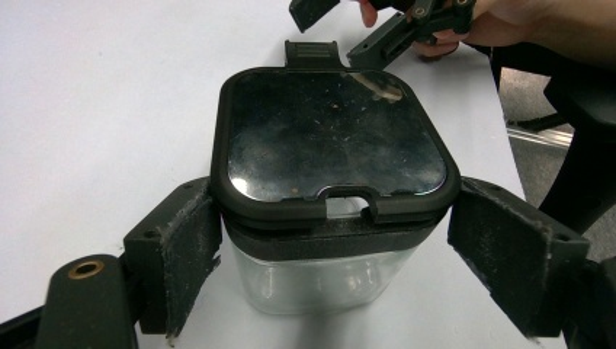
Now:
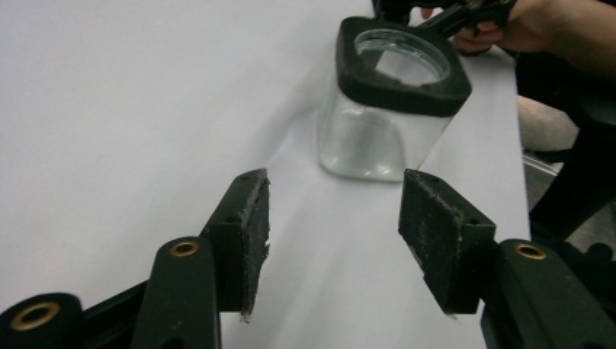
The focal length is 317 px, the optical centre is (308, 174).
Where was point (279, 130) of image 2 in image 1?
hidden
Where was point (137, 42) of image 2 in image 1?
out of view
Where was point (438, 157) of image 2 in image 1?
hidden
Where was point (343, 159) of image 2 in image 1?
[276, 290]
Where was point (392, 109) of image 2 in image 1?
[318, 259]
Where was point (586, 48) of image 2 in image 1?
[575, 33]
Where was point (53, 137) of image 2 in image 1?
out of view
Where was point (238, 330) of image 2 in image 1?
out of view
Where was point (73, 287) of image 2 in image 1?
out of view
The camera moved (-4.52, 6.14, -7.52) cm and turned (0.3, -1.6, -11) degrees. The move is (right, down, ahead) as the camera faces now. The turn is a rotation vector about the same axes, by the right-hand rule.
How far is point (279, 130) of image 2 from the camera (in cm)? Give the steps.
Same point in image 1: hidden, so can't triangulate
Estimated depth ≈ 24.7 cm
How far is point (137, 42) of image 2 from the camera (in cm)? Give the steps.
Same point in image 1: out of view, so can't triangulate
Estimated depth ≈ 29.2 cm
